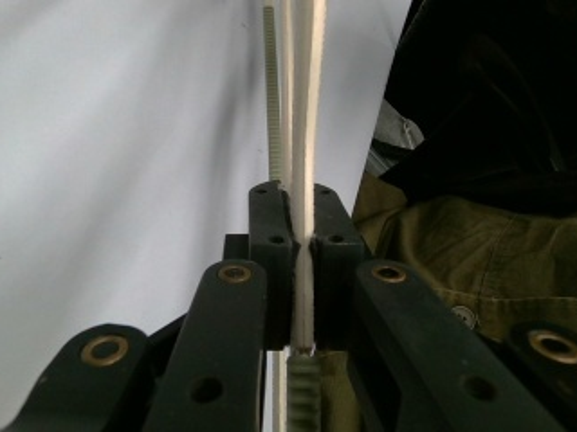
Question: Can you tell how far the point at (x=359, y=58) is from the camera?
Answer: Approx. 316 millimetres

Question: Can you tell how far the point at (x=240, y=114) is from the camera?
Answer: Approx. 214 millimetres

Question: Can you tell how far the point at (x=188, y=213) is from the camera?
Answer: Approx. 176 millimetres

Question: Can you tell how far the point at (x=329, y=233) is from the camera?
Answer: Approx. 90 millimetres

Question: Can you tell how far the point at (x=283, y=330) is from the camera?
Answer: Approx. 88 millimetres

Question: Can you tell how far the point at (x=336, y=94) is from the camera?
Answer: Approx. 280 millimetres

